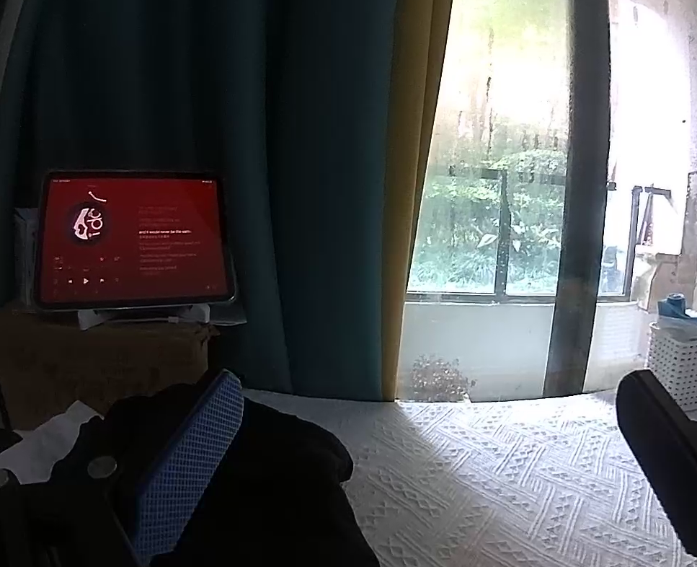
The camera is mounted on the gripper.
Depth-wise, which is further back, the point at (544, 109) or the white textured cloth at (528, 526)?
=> the point at (544, 109)
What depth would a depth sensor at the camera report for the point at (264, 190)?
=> 49.9 centimeters
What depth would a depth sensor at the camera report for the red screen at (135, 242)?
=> 44.8 centimeters
